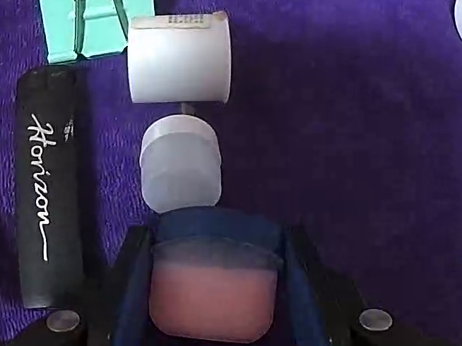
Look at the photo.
Which side should I shove the mint binder clip from, left or right, so it slides out of the frame across the more distant side edge?
=> left
Would the mint binder clip have to move leftward in the image to sit directly above or below the white roll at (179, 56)?
=> no
Pulling the fuzzy purple towel at (359, 130) toward the side edge of the photo it's closest to: left or right?
=> right
